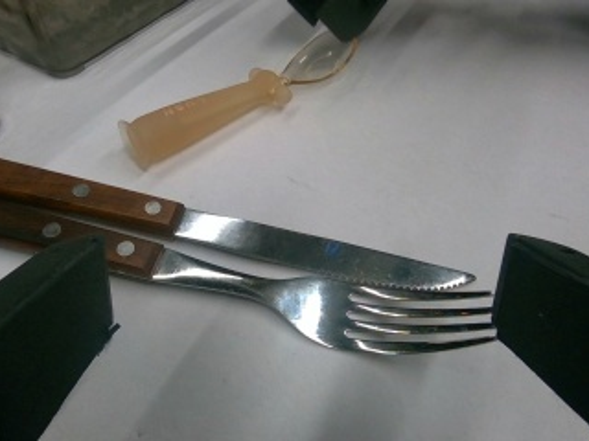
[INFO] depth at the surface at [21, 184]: 13.4 centimetres
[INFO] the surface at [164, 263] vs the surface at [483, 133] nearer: the surface at [164, 263]
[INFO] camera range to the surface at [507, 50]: 25.4 centimetres
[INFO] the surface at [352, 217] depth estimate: 15.9 centimetres
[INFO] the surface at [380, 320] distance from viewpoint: 13.3 centimetres
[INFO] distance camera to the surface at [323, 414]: 11.4 centimetres
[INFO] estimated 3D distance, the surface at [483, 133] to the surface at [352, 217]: 9.1 centimetres
